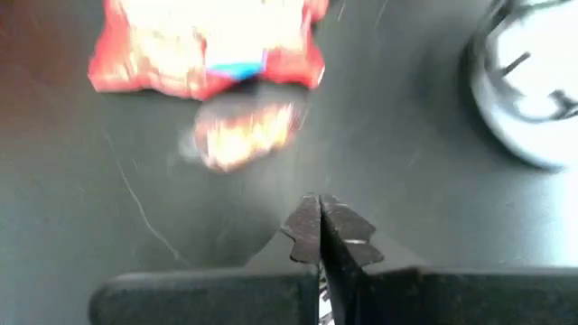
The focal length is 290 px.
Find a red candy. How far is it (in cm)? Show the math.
Location: (177, 45)
Opposite edges: (96, 50), (318, 50)
Apparent size = 318 - 96 = 222 px
Actual size: about 13.1 cm
Depth = focal length * actual size / apparent size = 290 * 13.1 / 222 = 17.1 cm
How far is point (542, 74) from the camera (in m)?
0.181
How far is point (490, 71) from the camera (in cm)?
18.0
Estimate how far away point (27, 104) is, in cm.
15.3
